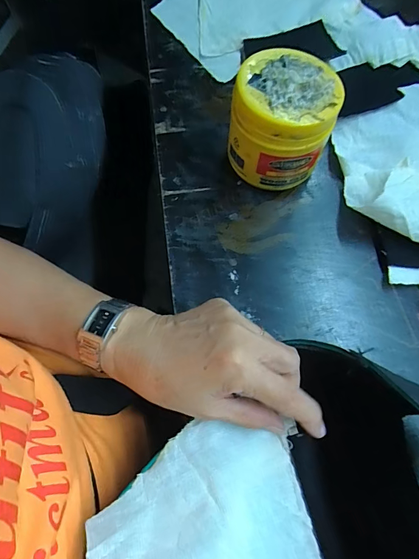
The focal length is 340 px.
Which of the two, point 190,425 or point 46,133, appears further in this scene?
point 46,133

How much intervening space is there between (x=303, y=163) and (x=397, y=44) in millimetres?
216

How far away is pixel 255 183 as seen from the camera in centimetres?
34.7

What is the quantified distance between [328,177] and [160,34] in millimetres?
295

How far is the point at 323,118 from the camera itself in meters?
0.28

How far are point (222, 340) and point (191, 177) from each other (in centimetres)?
21.6

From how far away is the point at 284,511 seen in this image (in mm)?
240

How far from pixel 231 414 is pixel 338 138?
12.31 inches

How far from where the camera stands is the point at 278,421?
24.7 cm

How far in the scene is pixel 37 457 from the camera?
223mm

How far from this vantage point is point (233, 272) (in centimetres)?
33.0

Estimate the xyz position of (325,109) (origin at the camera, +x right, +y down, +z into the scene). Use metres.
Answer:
(0.094, -0.138, 0.278)

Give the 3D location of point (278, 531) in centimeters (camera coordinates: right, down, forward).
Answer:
(4.7, 17.4, 23.6)

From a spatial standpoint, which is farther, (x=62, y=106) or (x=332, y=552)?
(x=62, y=106)

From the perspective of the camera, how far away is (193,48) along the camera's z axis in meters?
0.41

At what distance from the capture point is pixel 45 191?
48.8 cm

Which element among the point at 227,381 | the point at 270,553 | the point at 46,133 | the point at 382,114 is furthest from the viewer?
the point at 46,133

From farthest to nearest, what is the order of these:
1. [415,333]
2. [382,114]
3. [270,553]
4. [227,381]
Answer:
1. [382,114]
2. [415,333]
3. [270,553]
4. [227,381]

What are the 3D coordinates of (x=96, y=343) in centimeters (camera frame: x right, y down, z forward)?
(-8.0, 4.5, 24.0)

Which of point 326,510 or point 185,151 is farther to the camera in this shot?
point 185,151

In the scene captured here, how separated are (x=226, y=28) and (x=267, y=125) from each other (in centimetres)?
24.1

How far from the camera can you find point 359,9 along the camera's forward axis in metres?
0.40

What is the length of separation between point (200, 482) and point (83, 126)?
0.49 metres
